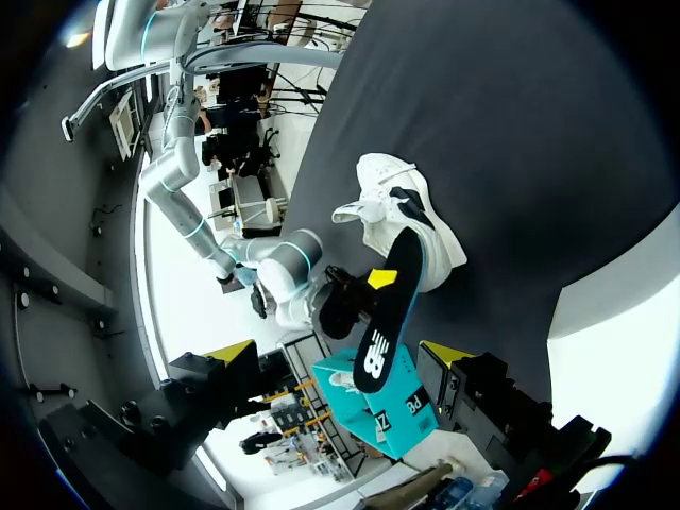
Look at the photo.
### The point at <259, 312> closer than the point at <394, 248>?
no

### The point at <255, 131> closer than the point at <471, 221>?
no

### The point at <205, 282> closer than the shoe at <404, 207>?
no

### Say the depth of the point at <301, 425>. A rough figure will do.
2.2m

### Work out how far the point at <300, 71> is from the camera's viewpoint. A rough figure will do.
2.0m

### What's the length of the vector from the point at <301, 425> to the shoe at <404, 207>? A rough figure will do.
2.9m

